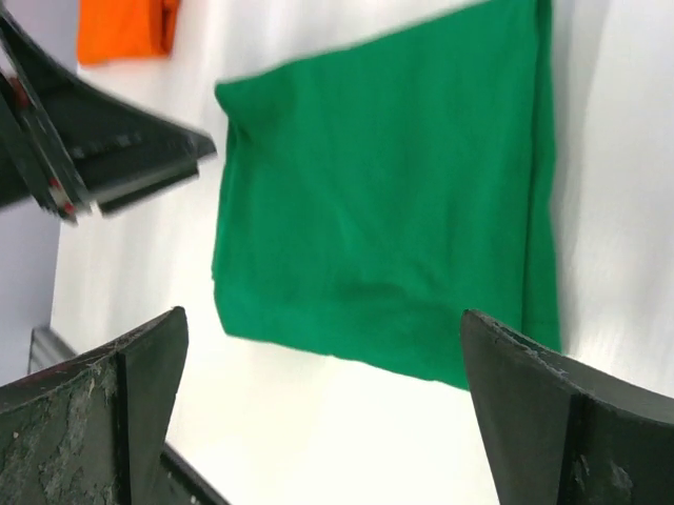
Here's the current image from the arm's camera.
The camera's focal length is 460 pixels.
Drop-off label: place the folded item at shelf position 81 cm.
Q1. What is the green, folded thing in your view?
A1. A folded cloth

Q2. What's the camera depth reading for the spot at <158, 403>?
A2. Around 12.1 centimetres.

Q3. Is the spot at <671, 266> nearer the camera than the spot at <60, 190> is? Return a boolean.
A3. True

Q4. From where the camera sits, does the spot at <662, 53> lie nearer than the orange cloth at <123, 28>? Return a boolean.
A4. True

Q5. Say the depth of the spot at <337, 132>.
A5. Around 31.6 centimetres.

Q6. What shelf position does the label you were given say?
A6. 81 cm

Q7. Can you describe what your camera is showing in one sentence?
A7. A folded green cloth lies on a white surface, with part of an orange item at the top left, another black gripper reaching in from the left, and two dark gripper fingers at the bottom edge.

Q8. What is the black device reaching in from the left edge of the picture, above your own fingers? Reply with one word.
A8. Gripper

